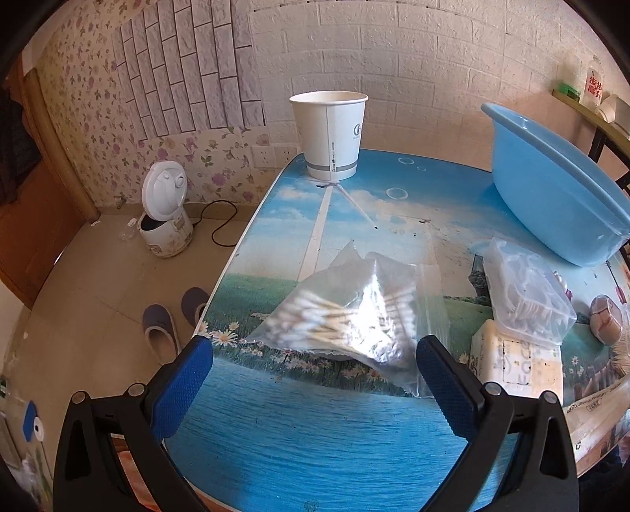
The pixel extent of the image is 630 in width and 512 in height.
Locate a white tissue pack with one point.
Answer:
(516, 362)

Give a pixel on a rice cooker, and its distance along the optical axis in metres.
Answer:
[165, 220], 0.789 metres

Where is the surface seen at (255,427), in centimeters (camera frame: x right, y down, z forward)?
(-3.0, 8.1, 10.0)

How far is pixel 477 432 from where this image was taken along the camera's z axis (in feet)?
0.149

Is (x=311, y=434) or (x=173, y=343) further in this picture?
(x=173, y=343)

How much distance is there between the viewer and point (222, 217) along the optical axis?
1.040m

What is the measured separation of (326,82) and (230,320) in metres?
0.679

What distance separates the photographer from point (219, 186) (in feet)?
3.063

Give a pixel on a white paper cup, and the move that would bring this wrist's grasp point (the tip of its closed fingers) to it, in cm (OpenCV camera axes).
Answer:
(330, 133), offset (1.5, -15.3, 6.1)

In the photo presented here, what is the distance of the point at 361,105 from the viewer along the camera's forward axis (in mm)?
178

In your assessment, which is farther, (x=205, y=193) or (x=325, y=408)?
(x=205, y=193)

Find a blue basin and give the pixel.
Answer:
[551, 189]

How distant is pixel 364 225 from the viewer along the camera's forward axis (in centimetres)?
18.8

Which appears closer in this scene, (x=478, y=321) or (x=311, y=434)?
(x=311, y=434)

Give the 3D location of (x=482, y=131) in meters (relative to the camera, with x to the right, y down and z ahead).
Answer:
(0.495, -0.399, 0.500)

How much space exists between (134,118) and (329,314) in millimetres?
1190

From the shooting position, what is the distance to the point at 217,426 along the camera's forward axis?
10.0 centimetres

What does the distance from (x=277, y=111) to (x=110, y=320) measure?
1.043 meters

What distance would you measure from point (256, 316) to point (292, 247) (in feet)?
0.194

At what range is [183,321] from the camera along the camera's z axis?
73.8 centimetres

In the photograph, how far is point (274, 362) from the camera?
0.404 feet
